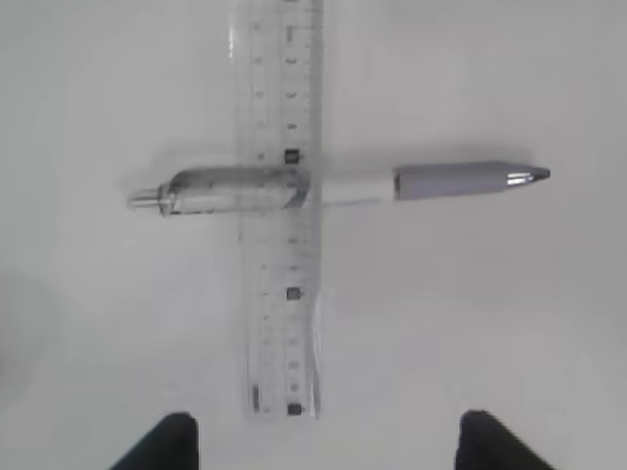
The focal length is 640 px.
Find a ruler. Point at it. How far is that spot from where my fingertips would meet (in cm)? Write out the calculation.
Where the fingertips would meet: pixel (328, 459), depth ≈ 12.0 cm
Ruler: pixel (277, 33), depth ≈ 21.5 cm
Forward = object depth - fingertip depth = 21.5 - 12.0 = 9.5 cm
Right of the fingertips ≈ -1.6 cm
Down from the fingertips ≈ -11.8 cm
Distance = √(forward² + right² + down²) = √(9.5² + (-1.6)² + (-11.8)²) = 15.2 cm
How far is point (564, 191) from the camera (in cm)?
23.4
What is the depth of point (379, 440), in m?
0.259
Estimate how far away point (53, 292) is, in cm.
23.8
